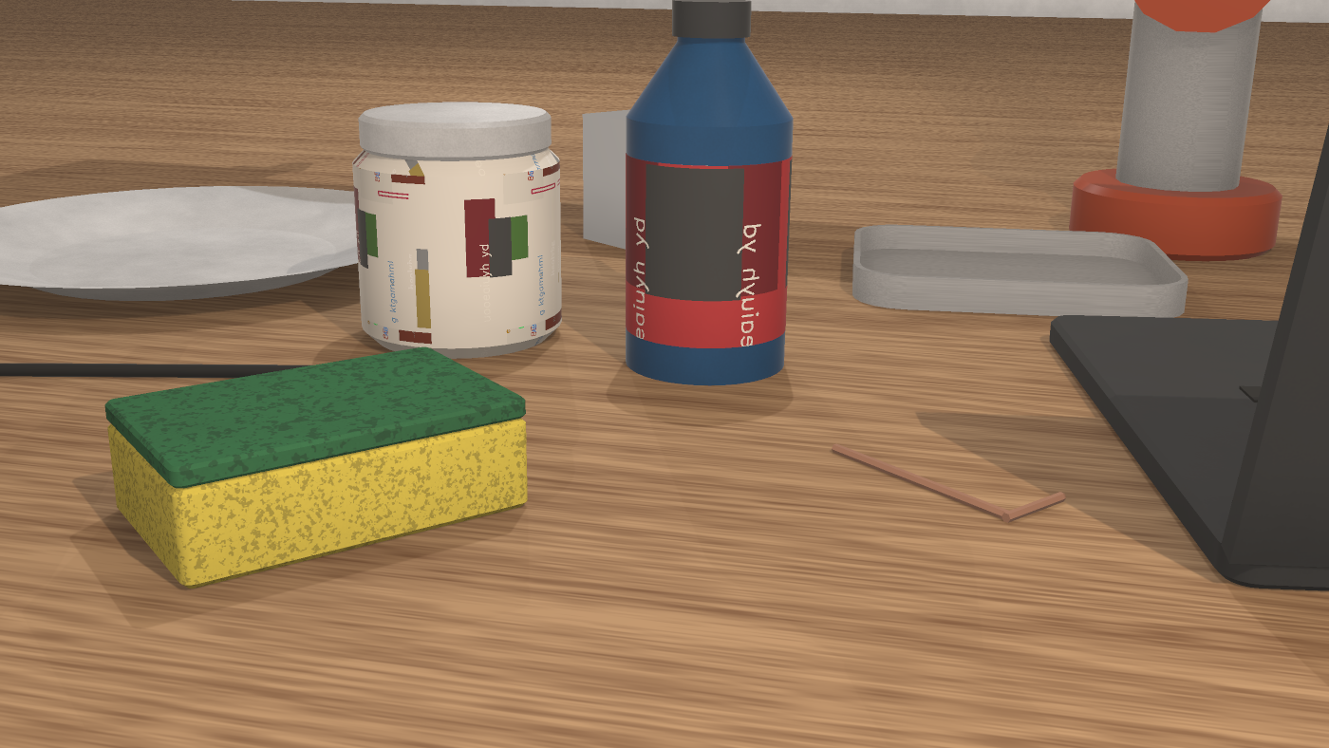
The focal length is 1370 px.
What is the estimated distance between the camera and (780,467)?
1.470ft

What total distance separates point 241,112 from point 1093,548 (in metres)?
1.158

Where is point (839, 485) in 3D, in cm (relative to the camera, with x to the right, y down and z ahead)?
(5.5, 3.5, 43.4)

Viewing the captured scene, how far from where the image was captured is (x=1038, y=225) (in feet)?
2.778

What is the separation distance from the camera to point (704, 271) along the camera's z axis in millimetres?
517

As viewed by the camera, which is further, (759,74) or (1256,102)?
(1256,102)

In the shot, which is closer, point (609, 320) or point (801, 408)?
point (801, 408)

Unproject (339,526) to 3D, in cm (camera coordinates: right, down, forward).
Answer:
(-9.0, 4.2, 37.8)

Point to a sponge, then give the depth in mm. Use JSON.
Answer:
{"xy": [313, 460], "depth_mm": 369}

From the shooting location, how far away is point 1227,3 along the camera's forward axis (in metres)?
0.717

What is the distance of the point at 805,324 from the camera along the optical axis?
619mm

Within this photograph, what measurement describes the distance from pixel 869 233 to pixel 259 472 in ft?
1.513

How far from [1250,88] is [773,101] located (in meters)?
0.381

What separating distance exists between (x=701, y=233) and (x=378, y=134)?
0.450 feet

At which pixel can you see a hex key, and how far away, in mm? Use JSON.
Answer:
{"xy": [948, 491], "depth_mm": 423}

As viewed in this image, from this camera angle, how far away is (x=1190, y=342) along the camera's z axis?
0.553m

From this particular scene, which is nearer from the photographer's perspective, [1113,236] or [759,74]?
[759,74]

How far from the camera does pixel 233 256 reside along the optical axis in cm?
72.1

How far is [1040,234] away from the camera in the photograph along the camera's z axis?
750 mm
